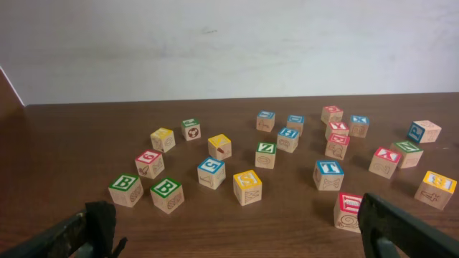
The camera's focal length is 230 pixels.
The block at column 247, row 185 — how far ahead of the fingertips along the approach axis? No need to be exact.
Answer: 7 inches.
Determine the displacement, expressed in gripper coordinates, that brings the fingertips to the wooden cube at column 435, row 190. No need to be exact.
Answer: The gripper should go 10 inches right, 5 inches down and 6 inches forward.
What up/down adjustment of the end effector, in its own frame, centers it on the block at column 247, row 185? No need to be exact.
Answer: The gripper's vertical error to the block at column 247, row 185, expressed in its own frame, is 5 inches down.
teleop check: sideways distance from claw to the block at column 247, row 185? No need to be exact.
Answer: Just about 1 inch right.
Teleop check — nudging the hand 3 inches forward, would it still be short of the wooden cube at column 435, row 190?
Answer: Yes.
